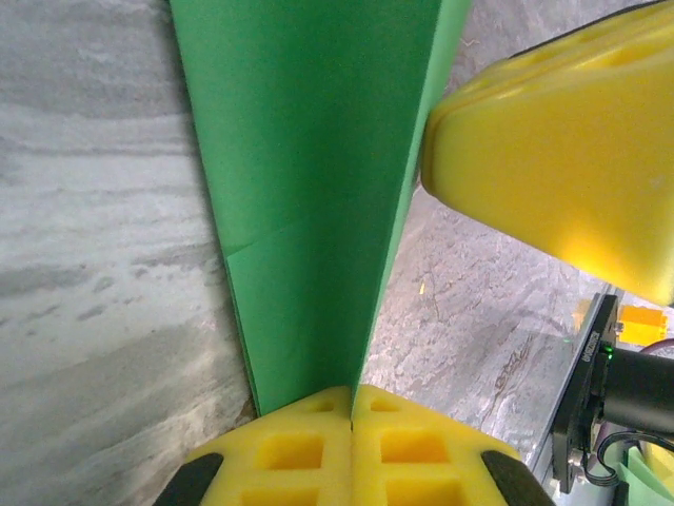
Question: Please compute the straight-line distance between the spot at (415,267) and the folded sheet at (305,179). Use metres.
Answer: 0.056 m

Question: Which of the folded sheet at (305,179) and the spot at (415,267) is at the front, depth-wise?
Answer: the folded sheet at (305,179)

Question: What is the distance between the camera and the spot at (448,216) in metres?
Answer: 0.135 m

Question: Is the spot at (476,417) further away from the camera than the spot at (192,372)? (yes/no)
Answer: yes

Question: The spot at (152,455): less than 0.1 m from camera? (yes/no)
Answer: yes

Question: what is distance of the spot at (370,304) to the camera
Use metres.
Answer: 0.084 m

